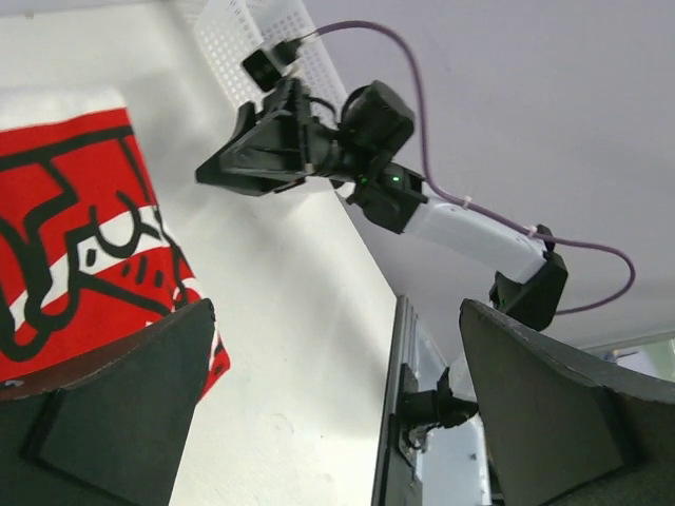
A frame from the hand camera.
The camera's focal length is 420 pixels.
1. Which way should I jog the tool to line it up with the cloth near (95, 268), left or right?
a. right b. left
b.
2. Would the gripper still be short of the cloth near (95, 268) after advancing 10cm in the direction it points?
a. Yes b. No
b.
